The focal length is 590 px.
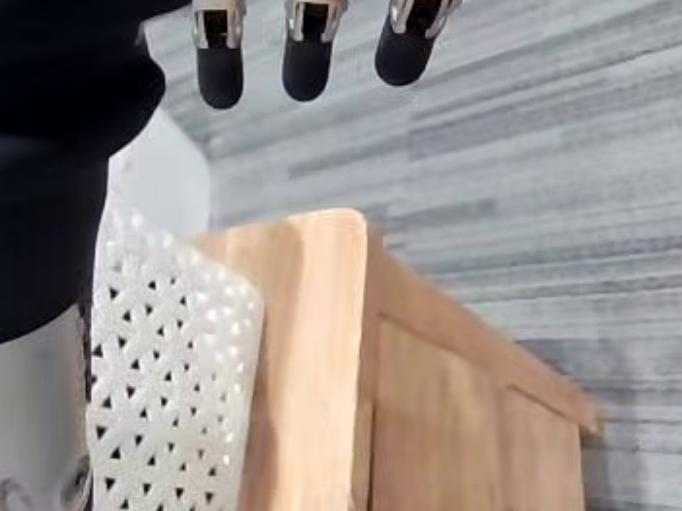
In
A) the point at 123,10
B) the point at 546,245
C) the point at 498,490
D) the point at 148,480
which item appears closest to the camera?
the point at 123,10

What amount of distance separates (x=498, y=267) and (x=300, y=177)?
0.34 meters

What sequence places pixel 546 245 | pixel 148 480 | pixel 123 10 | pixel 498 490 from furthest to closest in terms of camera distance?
1. pixel 546 245
2. pixel 498 490
3. pixel 148 480
4. pixel 123 10

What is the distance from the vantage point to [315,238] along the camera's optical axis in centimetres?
30.1

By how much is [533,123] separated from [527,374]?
0.41 metres

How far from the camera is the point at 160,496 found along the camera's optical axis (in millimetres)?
234

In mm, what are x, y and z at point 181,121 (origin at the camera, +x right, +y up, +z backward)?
(-314, 266, -1116)

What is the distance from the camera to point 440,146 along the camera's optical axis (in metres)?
0.81

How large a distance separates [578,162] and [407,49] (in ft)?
1.95

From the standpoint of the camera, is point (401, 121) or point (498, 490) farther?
point (401, 121)

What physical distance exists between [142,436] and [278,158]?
0.76m

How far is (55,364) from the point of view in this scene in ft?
0.23

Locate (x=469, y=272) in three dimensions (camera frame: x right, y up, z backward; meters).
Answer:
(0.147, -0.019, -0.724)

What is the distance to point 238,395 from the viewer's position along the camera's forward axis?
0.28 m

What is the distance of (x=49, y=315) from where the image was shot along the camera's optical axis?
65 mm

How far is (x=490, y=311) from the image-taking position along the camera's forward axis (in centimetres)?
69.6

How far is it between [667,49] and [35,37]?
0.81m

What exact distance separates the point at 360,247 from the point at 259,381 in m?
0.08

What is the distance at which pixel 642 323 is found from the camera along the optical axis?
635 millimetres

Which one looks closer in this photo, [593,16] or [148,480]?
[148,480]

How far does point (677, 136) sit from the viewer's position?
0.68 meters

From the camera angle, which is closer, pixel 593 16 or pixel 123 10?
pixel 123 10

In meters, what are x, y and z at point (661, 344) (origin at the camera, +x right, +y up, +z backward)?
(0.301, -0.084, -0.623)
